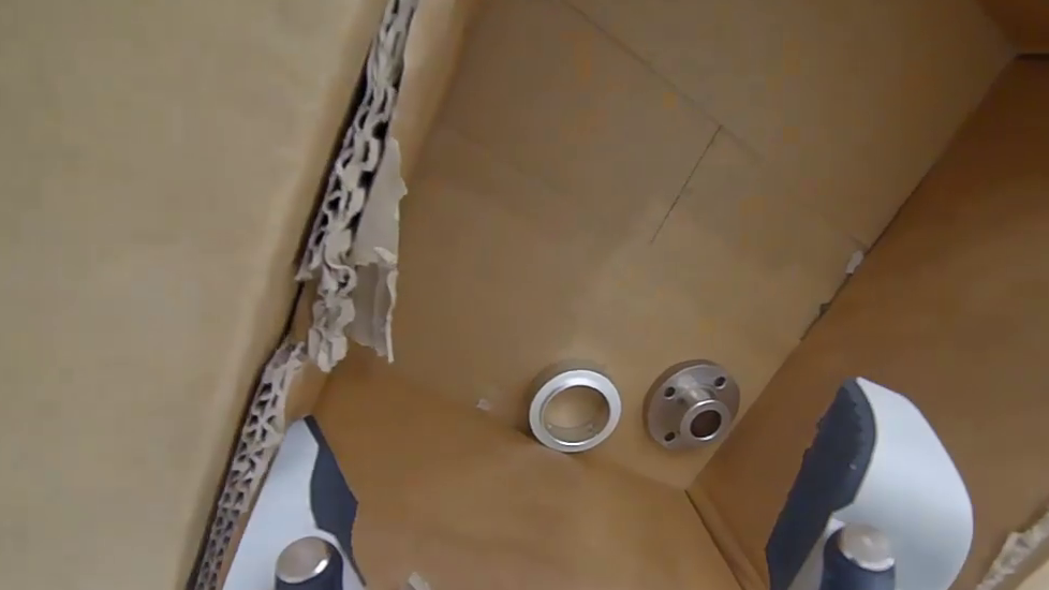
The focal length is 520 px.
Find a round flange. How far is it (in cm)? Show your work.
Location: (693, 403)
Edges: (643, 411), (739, 399)
Size in the image = √((739 - 643)² + (411 - 399)²) = 97 px
Physical size ≈ 5.6 cm
Distance from the camera = focal length × physical size / size in the image = 520 × 5.6 / 97 = 30.0 cm
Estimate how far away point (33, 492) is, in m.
0.083
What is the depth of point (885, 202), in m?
0.260
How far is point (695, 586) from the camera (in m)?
0.243
